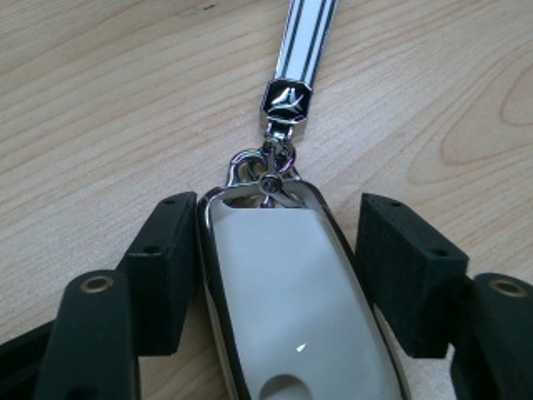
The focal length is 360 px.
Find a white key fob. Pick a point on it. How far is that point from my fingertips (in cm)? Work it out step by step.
Where the fingertips would meet: pixel (274, 224), depth: about 11.4 cm
White key fob: pixel (303, 350), depth: about 6.9 cm
Ahead = object depth - fingertip depth = 6.9 - 11.4 = -4.5 cm
Right of the fingertips: about 0.2 cm
Down from the fingertips: about 2.1 cm
Straight-line distance = sqrt(ahead^2 + right^2 + down^2) = sqrt((-4.5)^2 + 0.2^2 + 2.1^2) = 5.0 cm
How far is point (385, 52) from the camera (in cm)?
14.3
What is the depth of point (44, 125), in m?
0.131
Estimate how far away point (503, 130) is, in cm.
12.7
